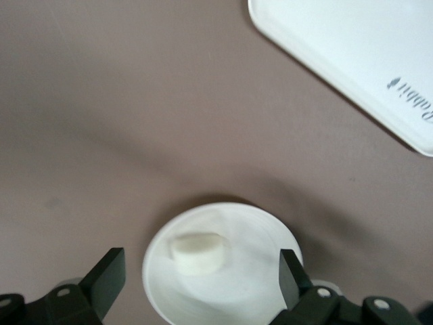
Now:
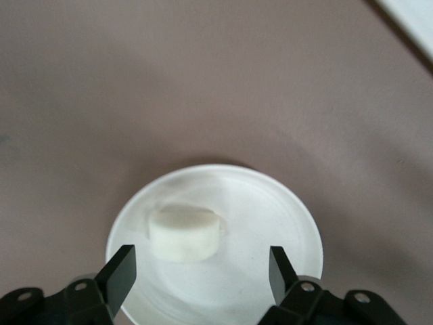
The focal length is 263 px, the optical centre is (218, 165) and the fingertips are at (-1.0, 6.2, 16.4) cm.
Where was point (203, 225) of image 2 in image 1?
[211, 246]
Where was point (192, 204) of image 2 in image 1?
[201, 231]
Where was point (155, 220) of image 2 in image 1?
[176, 245]
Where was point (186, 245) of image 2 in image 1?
[200, 261]
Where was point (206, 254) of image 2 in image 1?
[216, 265]
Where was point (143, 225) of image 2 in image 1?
[167, 250]
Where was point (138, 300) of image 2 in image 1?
[169, 306]
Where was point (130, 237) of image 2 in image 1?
[159, 260]
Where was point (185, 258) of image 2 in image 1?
[201, 270]
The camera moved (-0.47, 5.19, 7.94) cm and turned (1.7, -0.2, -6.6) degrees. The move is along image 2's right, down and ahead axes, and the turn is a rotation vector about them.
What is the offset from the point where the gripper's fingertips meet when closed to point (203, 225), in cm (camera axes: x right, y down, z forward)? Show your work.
In image 1: (211, 246)
Lens distortion: small
Corrected for the turn = (211, 246) rotated by (-1.7, 0.2, 6.6) degrees = (202, 253)
Shift in y = 253 - 225 = 28 px
Pixels from centre = 253 - 165 = 88 px
Depth = (focal length * move down - pixels from centre * move ahead) / shift = (263 * 5.19 - 88 * 7.94) / 28 = (1364.97 - 698.72) / 28 = 666.25 / 28 = 23.8 cm
Right of the camera = (x - centre x) * depth / focal length = (203 - 218) * 23.8 / 263 = -1.4 cm
Down from the camera = (y - centre y) * depth / focal length = (225 - 165) * 23.8 / 263 = 5.4 cm
Offset = (right, down, depth) - fingertips = (-1.4, 5.4, 23.8) - (-1.0, 6.2, 16.4) = (-0.4, -0.8, 7.4) cm
Between the fingers? no
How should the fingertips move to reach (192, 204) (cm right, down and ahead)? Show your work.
In image 1: (201, 231)
Lens distortion: small
Corrected for the turn = (201, 231) rotated by (-1.7, 0.2, 6.6) degrees = (194, 237)
Shift in y = 237 - 204 = 33 px
Pixels from centre = 237 - 165 = 72 px
Depth = (focal length * move down - pixels from centre * move ahead) / shift = (263 * 5.19 - 72 * 7.94) / 33 = (1364.97 - 571.68) / 33 = 793.29 / 33 = 24.0 cm
Right of the camera = (x - centre x) * depth / focal length = (192 - 218) * 24.0 / 263 = -2.4 cm
Down from the camera = (y - centre y) * depth / focal length = (204 - 165) * 24.0 / 263 = 3.6 cm
Offset = (right, down, depth) - fingertips = (-2.4, 3.6, 24.0) - (-1.0, 6.2, 16.4) = (-1.4, -2.6, 7.6) cm
Between the fingers? no
